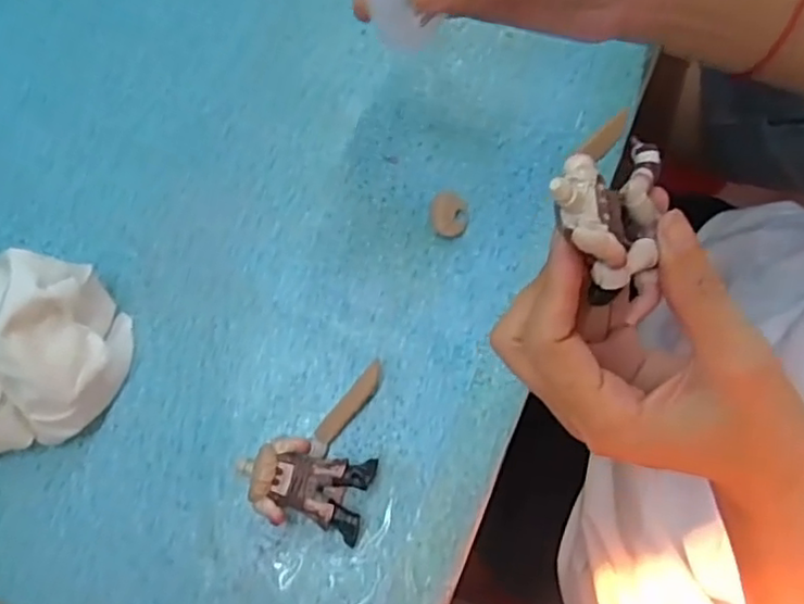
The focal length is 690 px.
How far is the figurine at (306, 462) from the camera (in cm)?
31.0
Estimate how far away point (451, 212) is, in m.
0.351
